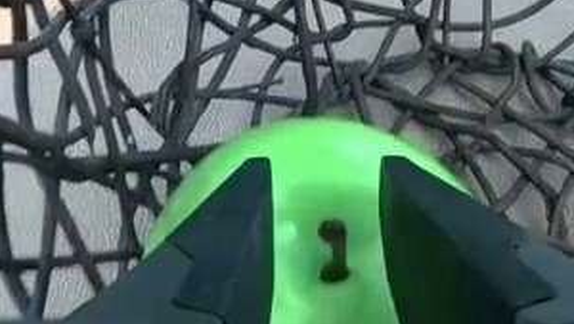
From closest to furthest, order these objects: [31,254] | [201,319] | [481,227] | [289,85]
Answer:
[201,319] → [481,227] → [31,254] → [289,85]

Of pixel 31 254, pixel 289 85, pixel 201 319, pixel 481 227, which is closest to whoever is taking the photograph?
pixel 201 319

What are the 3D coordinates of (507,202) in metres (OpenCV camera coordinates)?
(0.073, 0.013, 0.210)

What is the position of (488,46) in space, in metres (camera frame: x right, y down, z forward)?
(0.077, -0.044, 0.235)

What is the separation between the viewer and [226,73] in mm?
218

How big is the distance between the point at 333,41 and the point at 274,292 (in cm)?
13.8

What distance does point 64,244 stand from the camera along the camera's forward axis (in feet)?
0.614

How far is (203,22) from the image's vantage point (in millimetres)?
223

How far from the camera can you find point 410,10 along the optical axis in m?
0.238

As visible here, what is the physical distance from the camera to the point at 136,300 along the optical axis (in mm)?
63

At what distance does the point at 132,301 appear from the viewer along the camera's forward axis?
0.062 m

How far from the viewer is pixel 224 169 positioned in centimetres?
11.9

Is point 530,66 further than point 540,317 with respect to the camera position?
Yes

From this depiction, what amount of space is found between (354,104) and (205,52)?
2.20 inches

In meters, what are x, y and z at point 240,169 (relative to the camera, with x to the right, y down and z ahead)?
(-0.008, 0.001, 0.103)

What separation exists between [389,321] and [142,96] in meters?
0.128

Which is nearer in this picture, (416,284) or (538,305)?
(538,305)

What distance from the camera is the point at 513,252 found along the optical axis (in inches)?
2.93

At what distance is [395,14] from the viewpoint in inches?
9.29

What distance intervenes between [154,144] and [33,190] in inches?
1.57

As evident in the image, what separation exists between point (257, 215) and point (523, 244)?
34mm

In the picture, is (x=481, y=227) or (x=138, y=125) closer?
(x=481, y=227)

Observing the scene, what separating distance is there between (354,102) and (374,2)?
48 millimetres
